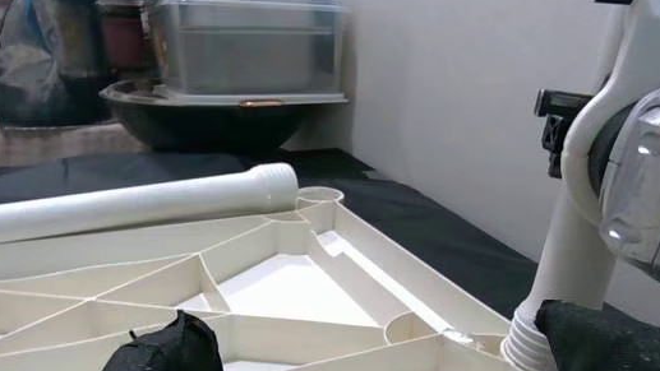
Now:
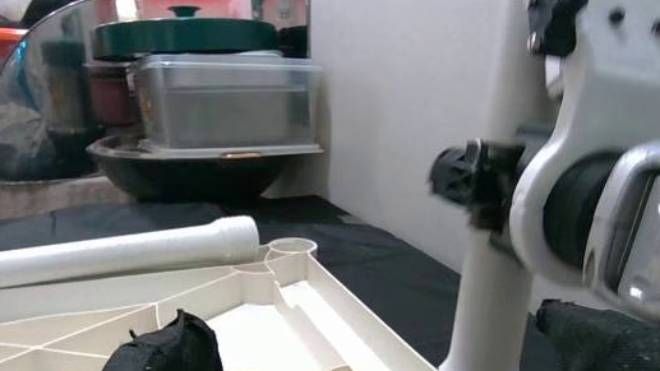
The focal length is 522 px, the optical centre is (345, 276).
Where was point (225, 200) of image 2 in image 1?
[244, 152]
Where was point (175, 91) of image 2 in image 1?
[192, 30]
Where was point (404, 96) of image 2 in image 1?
[438, 41]
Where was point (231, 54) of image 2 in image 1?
out of view
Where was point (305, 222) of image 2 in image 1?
[328, 176]
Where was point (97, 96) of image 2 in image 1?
[110, 37]
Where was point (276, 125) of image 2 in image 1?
[298, 71]
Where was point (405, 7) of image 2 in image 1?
out of view
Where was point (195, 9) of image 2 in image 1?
out of view
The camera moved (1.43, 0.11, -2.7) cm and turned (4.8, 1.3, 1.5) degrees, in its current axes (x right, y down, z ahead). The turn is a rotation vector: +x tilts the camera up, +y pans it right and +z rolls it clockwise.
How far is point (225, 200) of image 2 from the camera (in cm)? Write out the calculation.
Same point in image 1: (244, 152)
Lens distortion: small
Corrected for the turn = (244, 152) rotated by (-4.8, -1.3, -1.5) degrees = (231, 200)
Parallax in x = 231 - 225 = 6 px, too small to triangulate
Depth ≈ 84.1 cm
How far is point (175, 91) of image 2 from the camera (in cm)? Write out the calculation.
Same point in image 1: (192, 30)
Lens distortion: small
Corrected for the turn = (192, 30) rotated by (-4.8, -1.3, -1.5) degrees = (179, 84)
Parallax in y = 84 - 91 = -7 px, too small to triangulate
Depth ≈ 76.1 cm
